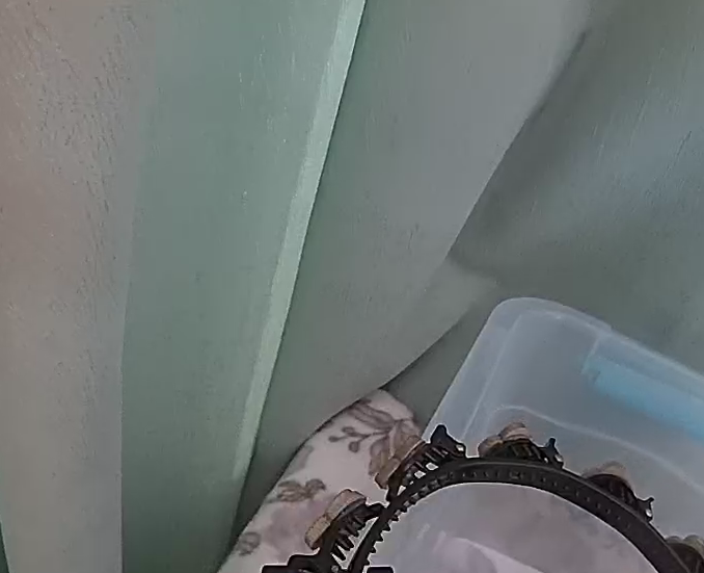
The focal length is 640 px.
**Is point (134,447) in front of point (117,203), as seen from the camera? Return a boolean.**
false

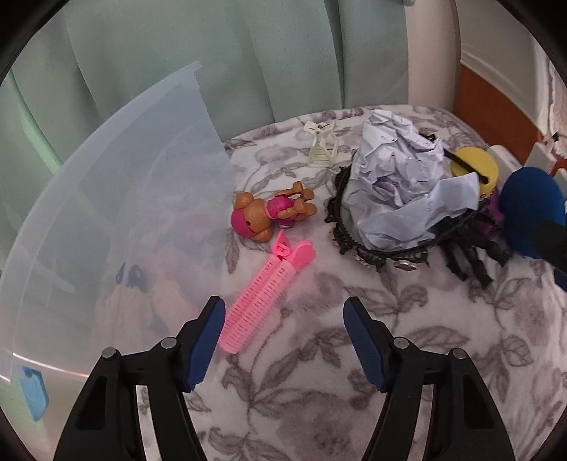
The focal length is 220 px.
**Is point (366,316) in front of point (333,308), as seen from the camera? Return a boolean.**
true

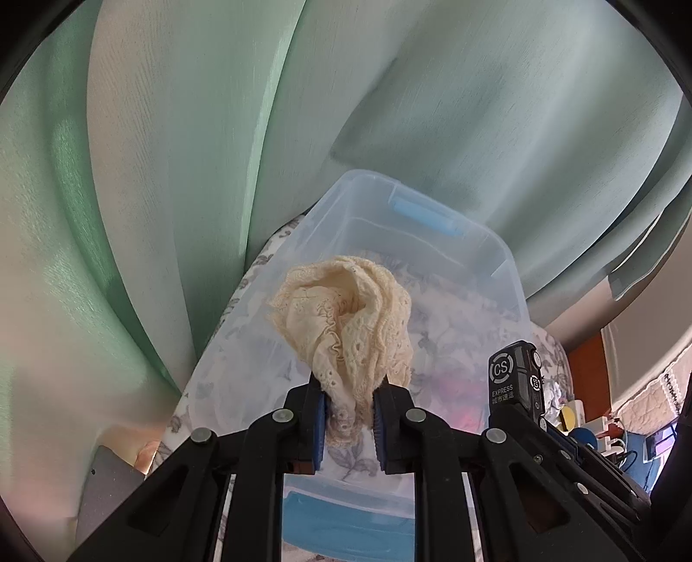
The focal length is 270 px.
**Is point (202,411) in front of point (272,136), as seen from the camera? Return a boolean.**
true

